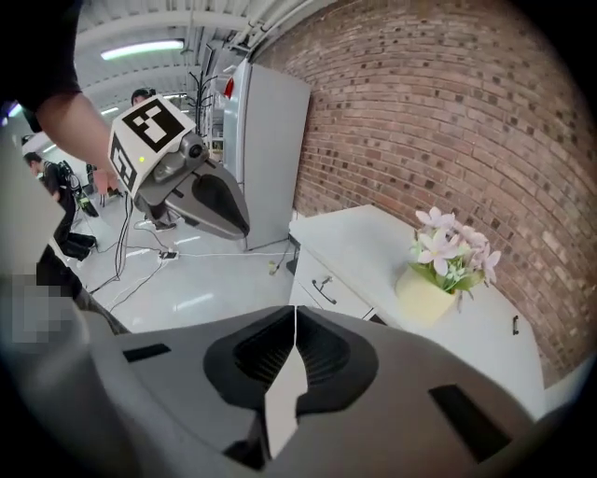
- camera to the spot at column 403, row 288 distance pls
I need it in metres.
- It's about 0.26 metres away.
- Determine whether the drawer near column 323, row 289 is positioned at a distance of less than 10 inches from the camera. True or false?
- False
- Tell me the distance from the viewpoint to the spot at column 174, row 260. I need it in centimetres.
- The depth is 111 centimetres.
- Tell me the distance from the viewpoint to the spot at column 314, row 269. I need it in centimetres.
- 50 centimetres from the camera.
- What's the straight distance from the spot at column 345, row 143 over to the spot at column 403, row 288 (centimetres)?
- The distance is about 99 centimetres.
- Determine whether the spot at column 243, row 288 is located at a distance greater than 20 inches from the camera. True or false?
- True
